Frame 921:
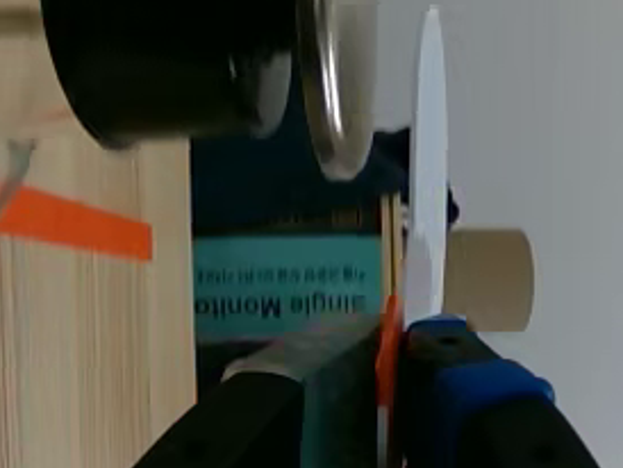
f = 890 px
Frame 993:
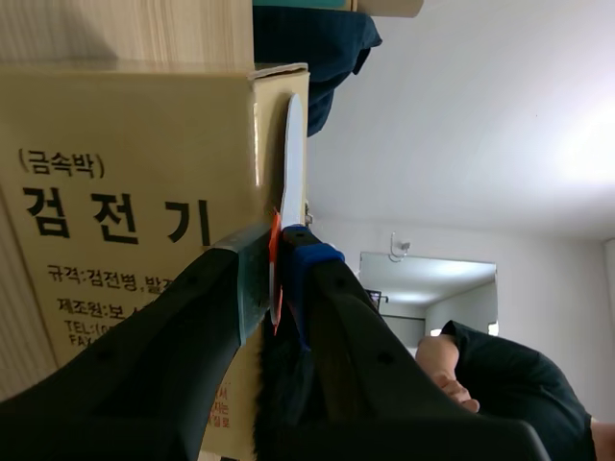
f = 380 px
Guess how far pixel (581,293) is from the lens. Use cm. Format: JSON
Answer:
{"estimate_cm": 218.9}
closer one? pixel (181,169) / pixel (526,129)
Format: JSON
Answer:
{"estimate": "pixel (181,169)"}
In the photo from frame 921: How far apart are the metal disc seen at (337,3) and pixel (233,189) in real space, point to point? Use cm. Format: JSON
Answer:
{"estimate_cm": 45.8}
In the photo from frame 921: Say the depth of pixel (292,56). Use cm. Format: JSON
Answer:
{"estimate_cm": 14.2}
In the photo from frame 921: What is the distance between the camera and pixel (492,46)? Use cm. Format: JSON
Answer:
{"estimate_cm": 100.2}
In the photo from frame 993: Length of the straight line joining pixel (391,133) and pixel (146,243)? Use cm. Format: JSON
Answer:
{"estimate_cm": 150.0}
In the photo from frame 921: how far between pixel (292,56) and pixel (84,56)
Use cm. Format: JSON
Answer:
{"estimate_cm": 3.0}
